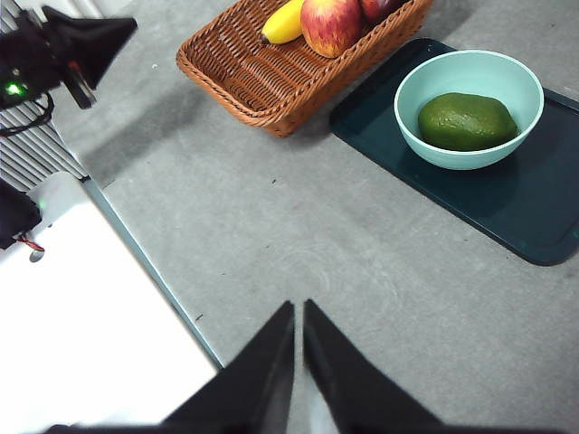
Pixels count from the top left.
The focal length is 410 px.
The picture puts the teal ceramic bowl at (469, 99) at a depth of 35.5cm.
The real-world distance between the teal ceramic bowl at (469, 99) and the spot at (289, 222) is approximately 19.8cm.
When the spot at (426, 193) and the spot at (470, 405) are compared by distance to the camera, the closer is the spot at (470, 405).
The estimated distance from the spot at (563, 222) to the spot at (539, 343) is 10.3cm.
